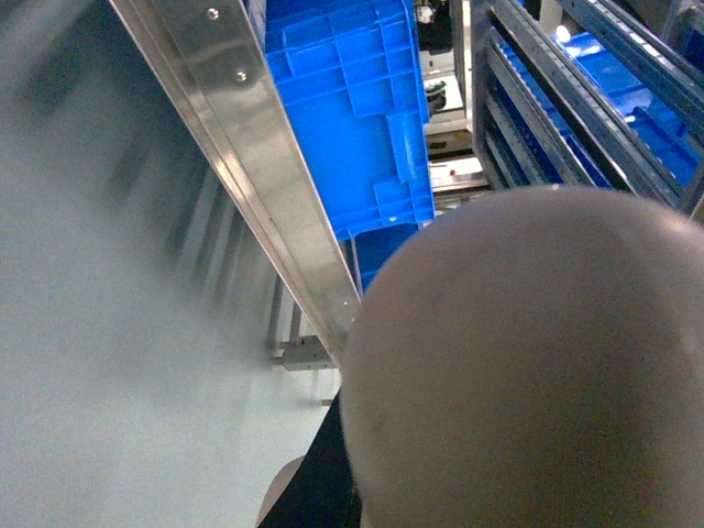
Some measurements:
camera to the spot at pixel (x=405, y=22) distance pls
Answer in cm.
Estimated at 45.8 centimeters.

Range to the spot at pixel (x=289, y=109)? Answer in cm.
Around 51.3 centimeters.

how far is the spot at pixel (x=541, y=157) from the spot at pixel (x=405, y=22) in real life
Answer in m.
Approximately 0.794 meters.

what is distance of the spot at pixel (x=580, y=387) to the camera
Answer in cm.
It's about 6.0 centimeters away.

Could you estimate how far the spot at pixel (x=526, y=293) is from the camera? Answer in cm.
Depth: 6.6 centimeters.

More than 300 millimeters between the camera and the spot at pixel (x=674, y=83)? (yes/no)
yes

